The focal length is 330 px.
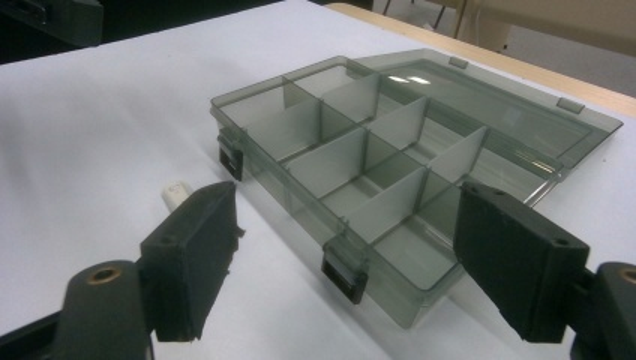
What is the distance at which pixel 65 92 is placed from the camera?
1.075 ft

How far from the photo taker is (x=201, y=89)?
0.334 meters

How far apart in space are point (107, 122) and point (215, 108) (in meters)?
0.129

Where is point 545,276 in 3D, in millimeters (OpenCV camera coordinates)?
(46, 19, 65)

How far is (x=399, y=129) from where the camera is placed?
239 millimetres

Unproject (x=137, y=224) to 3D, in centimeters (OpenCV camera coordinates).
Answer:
(-11.5, 2.8, 20.8)

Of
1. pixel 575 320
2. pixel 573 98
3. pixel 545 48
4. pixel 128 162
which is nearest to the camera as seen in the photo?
pixel 575 320

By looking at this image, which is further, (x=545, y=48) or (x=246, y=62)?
(x=545, y=48)

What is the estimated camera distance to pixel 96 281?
0.063 meters

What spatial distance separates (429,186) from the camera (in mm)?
188

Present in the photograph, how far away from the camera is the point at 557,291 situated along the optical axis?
2.57 inches

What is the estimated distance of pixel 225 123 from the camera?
0.737 feet

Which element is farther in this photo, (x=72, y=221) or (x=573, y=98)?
(x=573, y=98)

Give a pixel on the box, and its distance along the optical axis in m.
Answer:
(390, 171), 0.209 m

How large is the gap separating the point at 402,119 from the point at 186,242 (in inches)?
7.73

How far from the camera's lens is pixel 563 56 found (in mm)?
1948

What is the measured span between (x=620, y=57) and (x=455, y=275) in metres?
2.605

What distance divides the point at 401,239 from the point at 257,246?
0.087 meters
